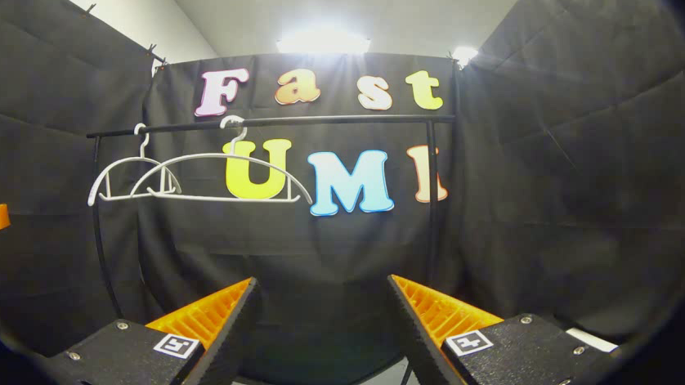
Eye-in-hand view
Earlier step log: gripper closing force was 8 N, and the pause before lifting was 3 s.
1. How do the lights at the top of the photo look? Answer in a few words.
Very bright and overexposed
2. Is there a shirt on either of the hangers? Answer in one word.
No
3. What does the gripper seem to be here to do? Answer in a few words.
Handle clothes hangers on a rack
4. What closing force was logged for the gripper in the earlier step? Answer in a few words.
8 N
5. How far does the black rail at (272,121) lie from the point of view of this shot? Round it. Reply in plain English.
The image puts the black rail at (272,121) at a depth of 48 centimetres.
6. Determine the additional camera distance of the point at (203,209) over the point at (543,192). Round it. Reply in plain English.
Taking the point at (543,192) as the reference, the point at (203,209) is farther away by 35 centimetres.
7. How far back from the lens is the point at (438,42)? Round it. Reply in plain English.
From the viewpoint of this photo, the point at (438,42) is 235 centimetres away.
